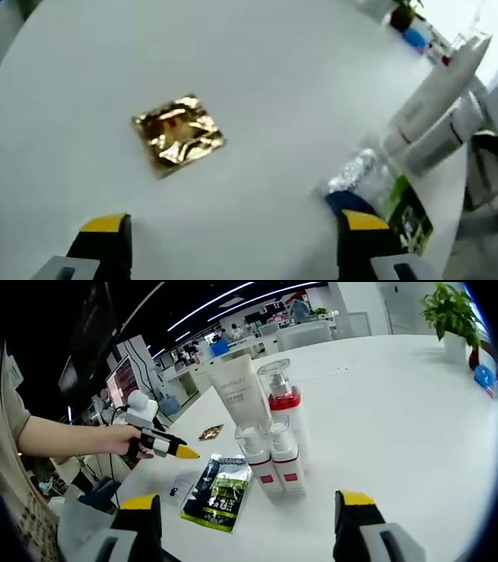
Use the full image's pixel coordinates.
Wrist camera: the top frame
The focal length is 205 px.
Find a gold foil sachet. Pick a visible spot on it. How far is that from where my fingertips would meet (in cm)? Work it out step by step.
Where the fingertips would meet: pixel (224, 207), depth ~ 12.4 cm
Gold foil sachet: pixel (178, 133), depth ~ 16.5 cm
Forward = object depth - fingertip depth = 16.5 - 12.4 = 4.1 cm
Right of the fingertips ~ -3.9 cm
Down from the fingertips ~ -4.6 cm
Distance = sqrt(forward**2 + right**2 + down**2) = sqrt(4.1**2 + (-3.9)**2 + (-4.6)**2) = 7.3 cm
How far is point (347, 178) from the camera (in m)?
0.158
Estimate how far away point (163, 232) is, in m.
0.120
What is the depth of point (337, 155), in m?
0.175
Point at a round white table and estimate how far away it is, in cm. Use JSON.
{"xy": [218, 36], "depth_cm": 26.1}
